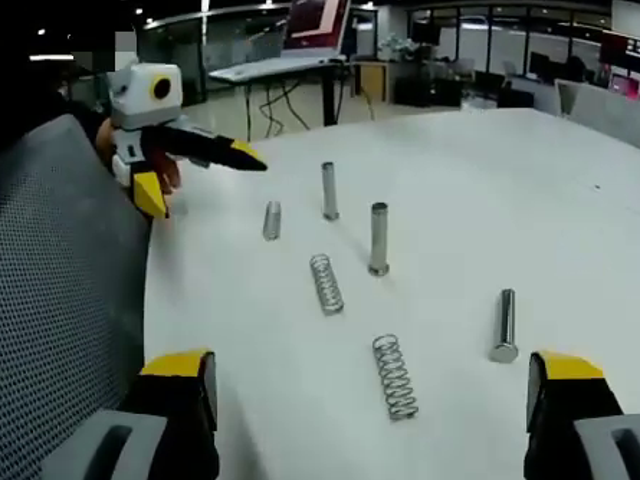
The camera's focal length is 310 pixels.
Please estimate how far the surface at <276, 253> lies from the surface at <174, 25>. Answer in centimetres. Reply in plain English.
The surface at <276, 253> and the surface at <174, 25> are 624.5 centimetres apart.
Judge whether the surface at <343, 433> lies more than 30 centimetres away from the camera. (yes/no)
No.
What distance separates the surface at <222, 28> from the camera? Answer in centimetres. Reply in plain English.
From the lens, the surface at <222, 28> is about 445.2 centimetres away.
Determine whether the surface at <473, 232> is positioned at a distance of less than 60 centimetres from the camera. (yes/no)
Yes.
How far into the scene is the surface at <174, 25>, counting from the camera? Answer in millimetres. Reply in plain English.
The surface at <174, 25> appears at a camera distance of 4190 millimetres.
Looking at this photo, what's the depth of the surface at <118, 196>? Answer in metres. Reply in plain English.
The range from the camera to the surface at <118, 196> is 0.311 metres.
